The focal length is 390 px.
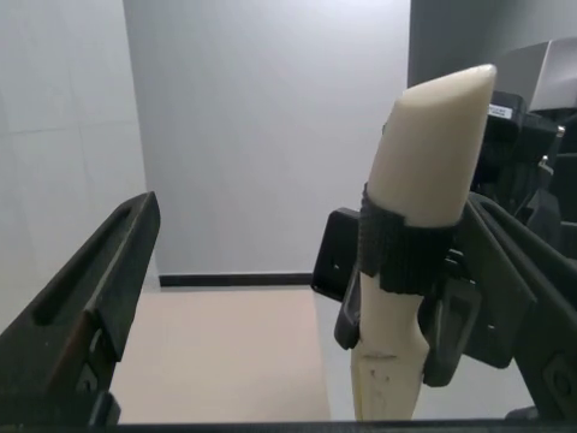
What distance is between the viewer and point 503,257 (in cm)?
9.8

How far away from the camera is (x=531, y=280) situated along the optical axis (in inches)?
3.47

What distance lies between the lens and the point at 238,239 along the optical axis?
1621 millimetres

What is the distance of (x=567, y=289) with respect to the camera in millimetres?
84

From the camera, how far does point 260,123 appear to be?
4.962ft

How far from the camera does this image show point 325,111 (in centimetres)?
150.2

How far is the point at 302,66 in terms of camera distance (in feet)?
4.762

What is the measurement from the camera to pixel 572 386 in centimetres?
7.5
